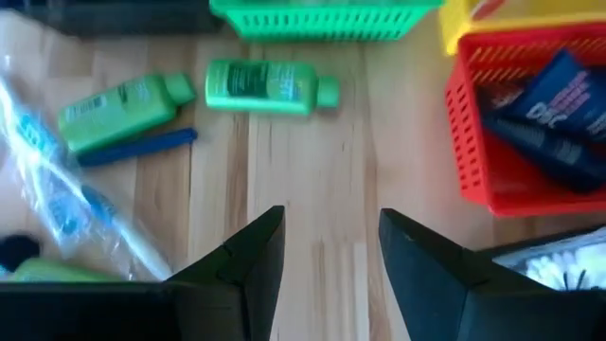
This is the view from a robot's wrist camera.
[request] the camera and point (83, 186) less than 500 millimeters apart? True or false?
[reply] true
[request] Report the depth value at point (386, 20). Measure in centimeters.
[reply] Looks like 21.4 centimeters.
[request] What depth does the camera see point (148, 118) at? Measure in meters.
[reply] It's 0.225 meters away.
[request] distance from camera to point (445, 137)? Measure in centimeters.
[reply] Roughly 23.8 centimeters from the viewpoint.
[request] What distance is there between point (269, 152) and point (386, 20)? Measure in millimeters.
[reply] roughly 127 millimeters
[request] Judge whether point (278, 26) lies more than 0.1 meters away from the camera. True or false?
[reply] true
